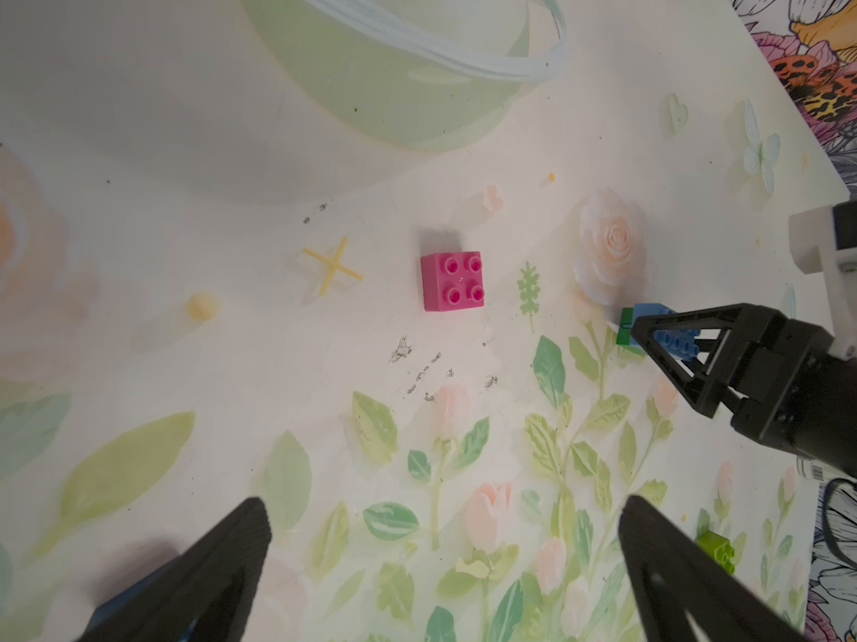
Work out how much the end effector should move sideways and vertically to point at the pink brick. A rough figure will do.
3mm right, 9mm up.
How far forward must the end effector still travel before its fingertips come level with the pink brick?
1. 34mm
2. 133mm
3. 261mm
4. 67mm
2
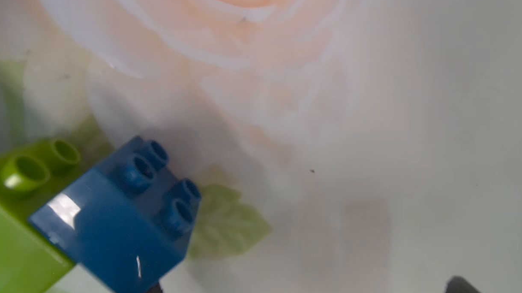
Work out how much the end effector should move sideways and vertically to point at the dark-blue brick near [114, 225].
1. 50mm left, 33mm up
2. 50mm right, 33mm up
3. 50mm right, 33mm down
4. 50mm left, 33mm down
1
